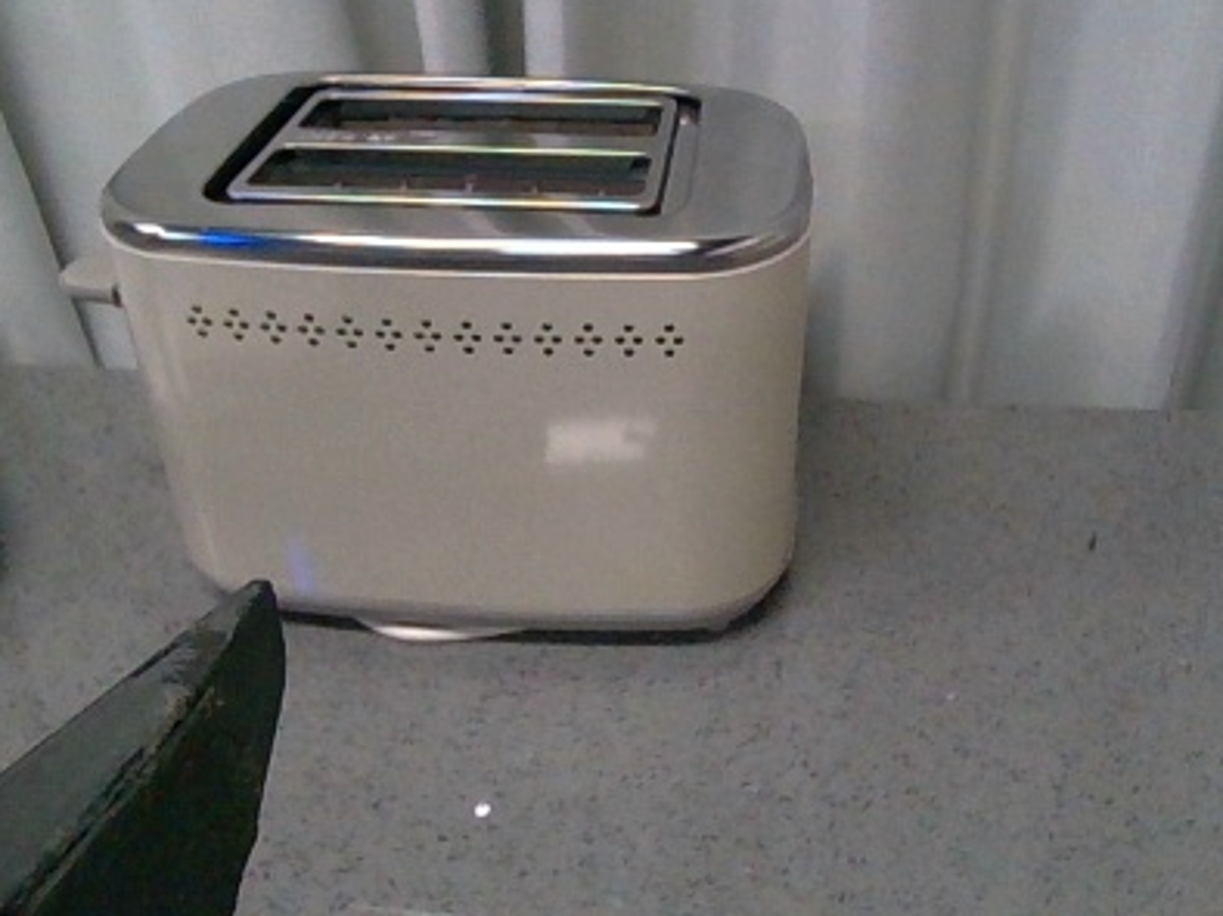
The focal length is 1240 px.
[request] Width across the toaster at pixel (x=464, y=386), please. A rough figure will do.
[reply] 24 centimeters.
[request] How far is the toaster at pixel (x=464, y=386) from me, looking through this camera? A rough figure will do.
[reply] 42 centimeters.
